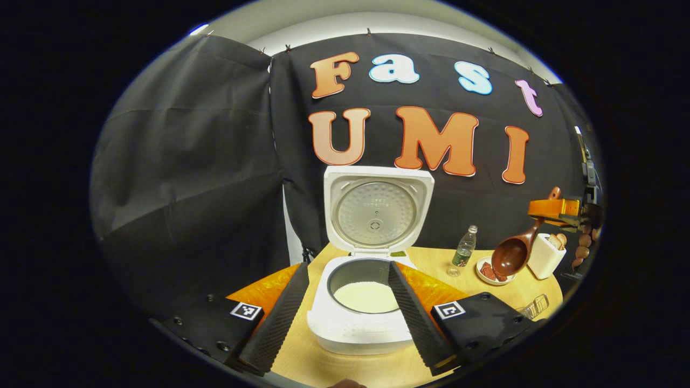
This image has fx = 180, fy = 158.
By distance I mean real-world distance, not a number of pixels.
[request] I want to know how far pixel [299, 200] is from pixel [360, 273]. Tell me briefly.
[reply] Roughly 70.9 cm in a straight line.
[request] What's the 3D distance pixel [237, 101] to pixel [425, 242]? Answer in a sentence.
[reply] I'd say 120.1 cm.
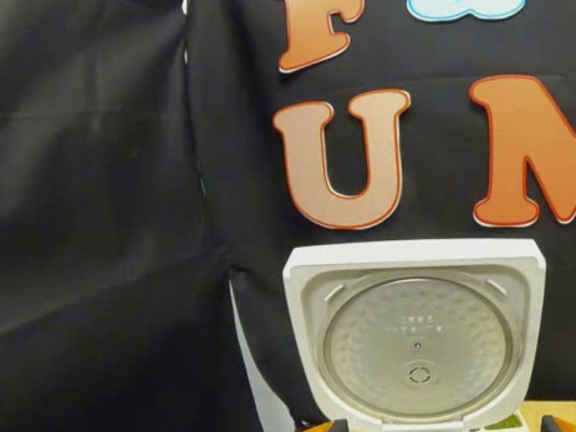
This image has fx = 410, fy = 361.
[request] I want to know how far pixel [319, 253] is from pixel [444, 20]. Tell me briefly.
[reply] Roughly 60.1 cm in a straight line.
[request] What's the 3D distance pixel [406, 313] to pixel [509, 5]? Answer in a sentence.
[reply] I'd say 65.8 cm.
